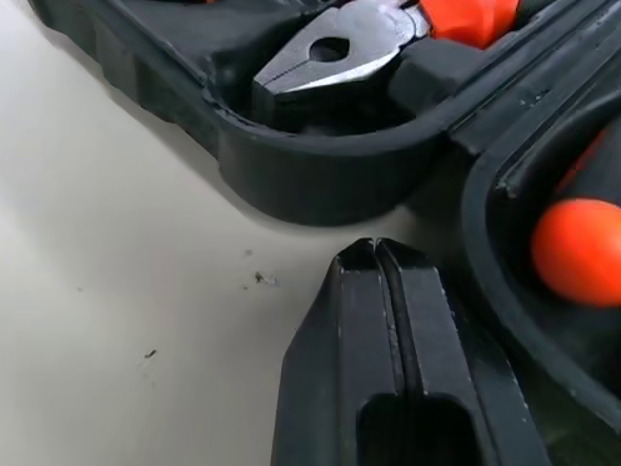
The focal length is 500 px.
Input: distance from camera to pixel <397, 3>, in centimetres? A rough figure will do. Answer in a sentence.
Output: From where the picture was taken, pixel <397, 3> is about 12 cm away.
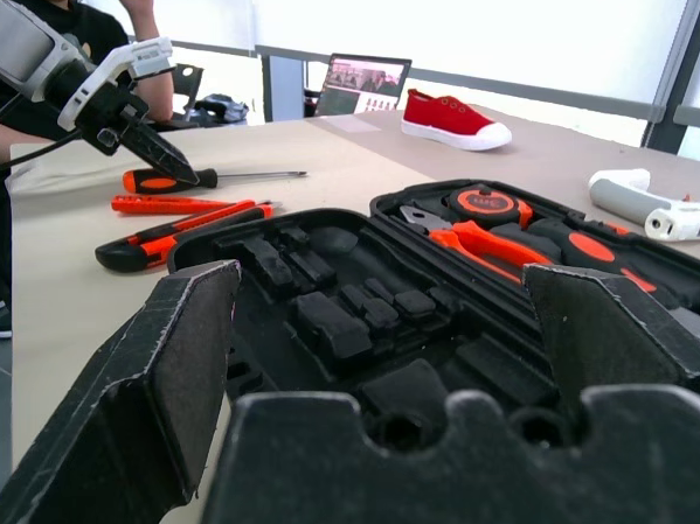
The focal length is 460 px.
Input: distance from camera to pixel <98, 357>, in centimetres? A rough figure will do. Answer in a sentence.
Output: From where the picture was taken, pixel <98, 357> is about 6 cm away.
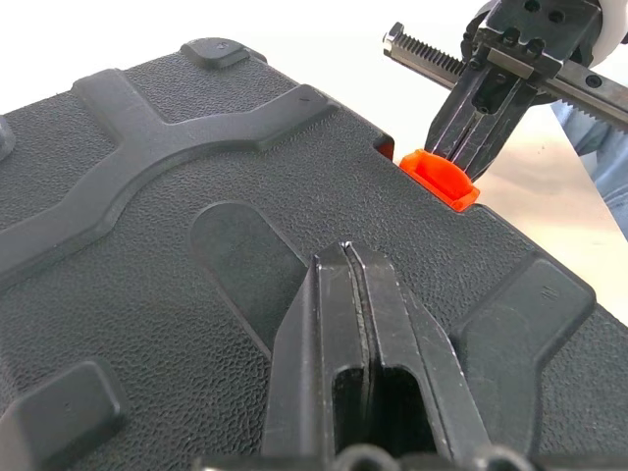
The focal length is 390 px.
Input: distance from camera to pixel <381, 268>, in centimetres? A rough figure will do. Answer in a sentence.
Output: From where the picture was taken, pixel <381, 268> is about 8 cm away.
